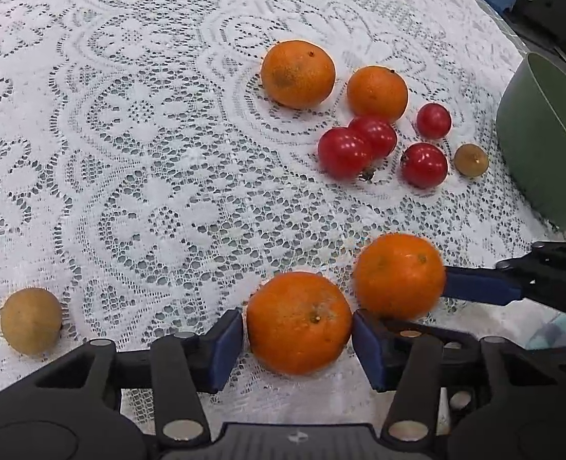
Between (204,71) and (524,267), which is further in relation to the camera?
(204,71)

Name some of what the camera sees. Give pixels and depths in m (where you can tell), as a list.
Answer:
- white lace cloth [90,116]
- small brown fruit [30,319]: 0.119 m
- green bowl [546,142]: 0.249 m

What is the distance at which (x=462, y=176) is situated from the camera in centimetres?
28.0

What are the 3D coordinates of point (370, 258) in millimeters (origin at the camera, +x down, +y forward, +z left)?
(14, 177, -41)

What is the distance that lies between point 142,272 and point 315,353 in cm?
8.4

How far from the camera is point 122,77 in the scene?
0.688 ft

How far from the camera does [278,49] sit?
220 mm

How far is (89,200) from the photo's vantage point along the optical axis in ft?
0.559

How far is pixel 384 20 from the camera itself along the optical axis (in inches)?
14.37

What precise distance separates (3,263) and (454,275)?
22.0 cm

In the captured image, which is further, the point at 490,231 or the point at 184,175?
the point at 490,231

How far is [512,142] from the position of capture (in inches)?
11.41

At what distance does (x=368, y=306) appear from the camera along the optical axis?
179 millimetres

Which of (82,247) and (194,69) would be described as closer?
(82,247)

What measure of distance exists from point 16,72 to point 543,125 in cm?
38.2

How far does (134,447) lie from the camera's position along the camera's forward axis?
53 millimetres

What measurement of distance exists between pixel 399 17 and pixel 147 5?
0.946 feet

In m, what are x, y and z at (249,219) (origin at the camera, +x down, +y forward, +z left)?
(-0.006, 0.197, 0.017)
